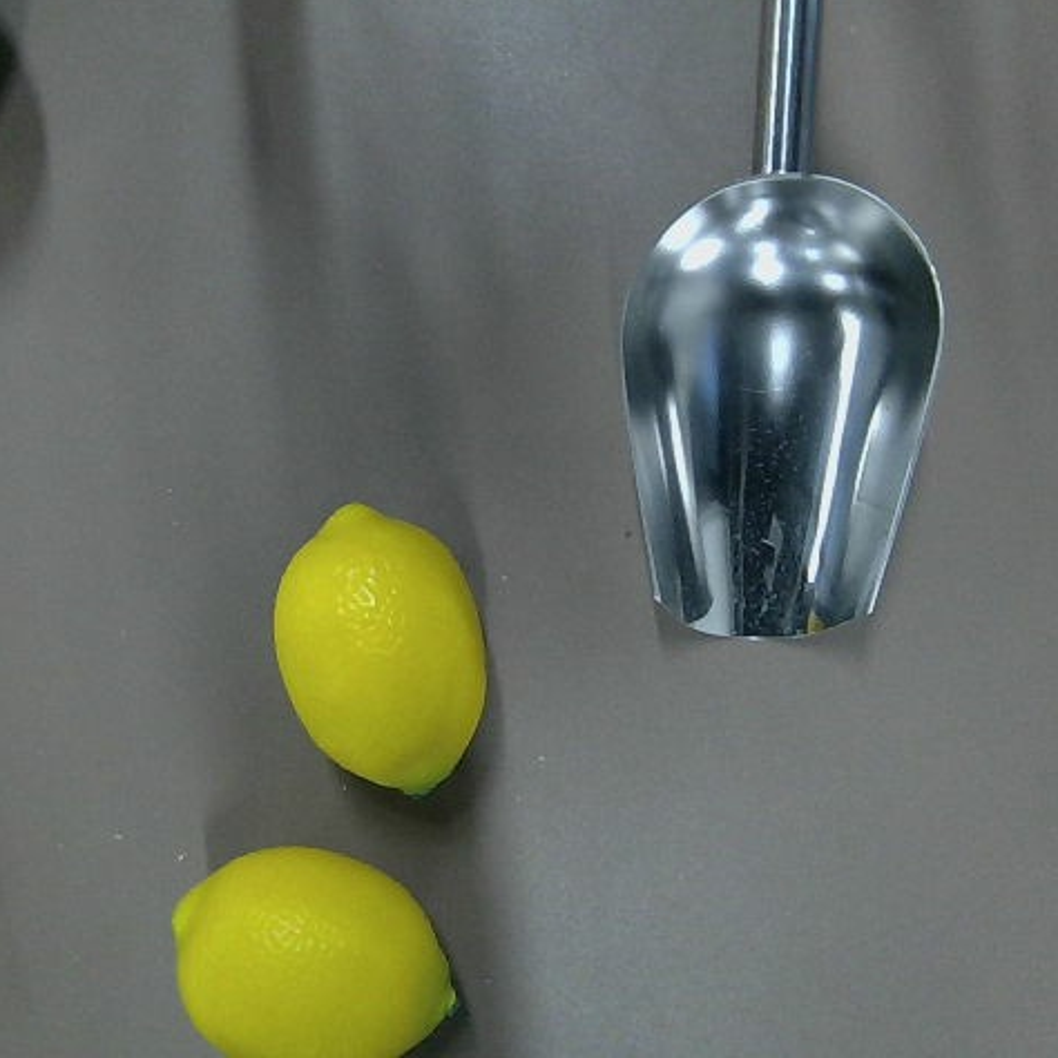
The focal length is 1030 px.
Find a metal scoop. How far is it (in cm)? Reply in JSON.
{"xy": [784, 304], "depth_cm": 31.9}
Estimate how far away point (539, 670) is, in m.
0.36
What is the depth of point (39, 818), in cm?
37.5
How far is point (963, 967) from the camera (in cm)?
34.1
